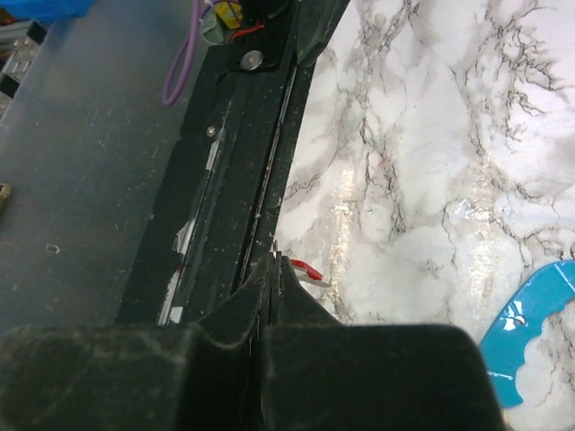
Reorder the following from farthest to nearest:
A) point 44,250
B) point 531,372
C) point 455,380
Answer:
1. point 44,250
2. point 531,372
3. point 455,380

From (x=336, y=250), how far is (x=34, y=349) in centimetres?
28.6

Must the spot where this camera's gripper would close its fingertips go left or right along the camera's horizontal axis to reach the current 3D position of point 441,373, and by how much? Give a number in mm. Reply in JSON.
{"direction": "right", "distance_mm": 20}

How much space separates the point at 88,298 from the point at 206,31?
1.212 ft

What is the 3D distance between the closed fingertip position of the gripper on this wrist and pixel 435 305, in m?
0.17

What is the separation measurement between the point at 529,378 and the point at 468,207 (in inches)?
5.04

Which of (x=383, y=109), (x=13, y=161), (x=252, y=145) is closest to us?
(x=383, y=109)

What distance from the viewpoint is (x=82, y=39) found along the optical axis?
0.59 meters

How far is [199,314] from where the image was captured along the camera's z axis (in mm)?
335

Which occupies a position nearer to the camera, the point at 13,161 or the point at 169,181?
the point at 169,181

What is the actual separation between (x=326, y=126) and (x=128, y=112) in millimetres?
286

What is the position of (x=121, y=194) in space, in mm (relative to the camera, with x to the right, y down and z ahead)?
(-203, -28, 424)

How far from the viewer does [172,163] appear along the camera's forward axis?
1.355 feet

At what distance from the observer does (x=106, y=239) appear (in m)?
0.41

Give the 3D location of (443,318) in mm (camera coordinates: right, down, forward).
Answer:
(116, 76, 264)

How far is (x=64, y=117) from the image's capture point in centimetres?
52.5

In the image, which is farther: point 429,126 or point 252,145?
point 252,145

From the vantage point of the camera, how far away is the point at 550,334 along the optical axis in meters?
0.24

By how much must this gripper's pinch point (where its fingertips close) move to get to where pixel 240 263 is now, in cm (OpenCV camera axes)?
(-4.2, 2.5, 19.6)

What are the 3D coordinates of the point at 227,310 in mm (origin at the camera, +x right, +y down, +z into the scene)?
(-16, 24, 91)

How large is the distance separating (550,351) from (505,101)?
0.675ft

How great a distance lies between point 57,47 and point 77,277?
45.3 cm

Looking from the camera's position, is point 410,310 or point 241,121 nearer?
point 410,310

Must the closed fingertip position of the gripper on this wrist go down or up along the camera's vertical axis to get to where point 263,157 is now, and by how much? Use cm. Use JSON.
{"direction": "up", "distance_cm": 8.4}

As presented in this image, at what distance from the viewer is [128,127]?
0.46 m

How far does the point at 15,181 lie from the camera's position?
0.51 m

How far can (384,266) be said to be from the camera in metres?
0.29
